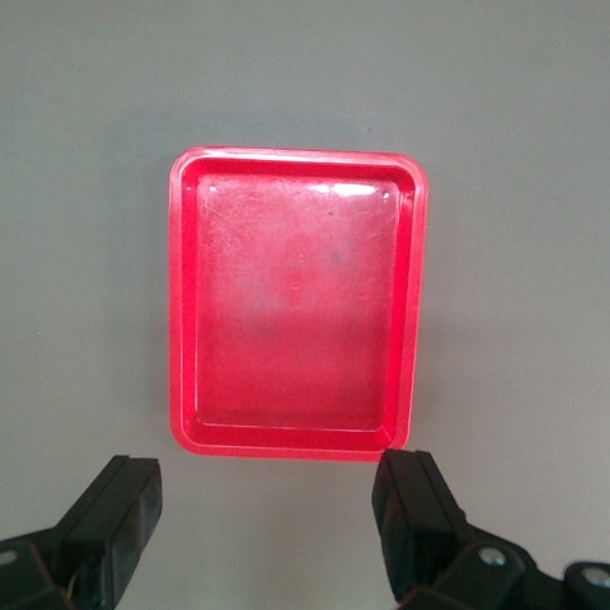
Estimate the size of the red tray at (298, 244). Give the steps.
Real size ≈ 32.9 cm
Edge pixels: (289, 456), (300, 150)
Size in pixels = √((300 − 289)² + (456 − 150)²) = 306 px
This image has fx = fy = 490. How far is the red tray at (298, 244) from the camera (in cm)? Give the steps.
Depth = focal length × real size / size in pixels = 490 × 32.9 / 306 = 52.7 cm
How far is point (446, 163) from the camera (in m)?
0.52
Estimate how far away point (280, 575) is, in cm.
60.2
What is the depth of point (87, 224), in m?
0.54
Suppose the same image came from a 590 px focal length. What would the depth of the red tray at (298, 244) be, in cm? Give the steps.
Depth = focal length × real size / size in pixels = 590 × 32.9 / 306 = 63.4 cm
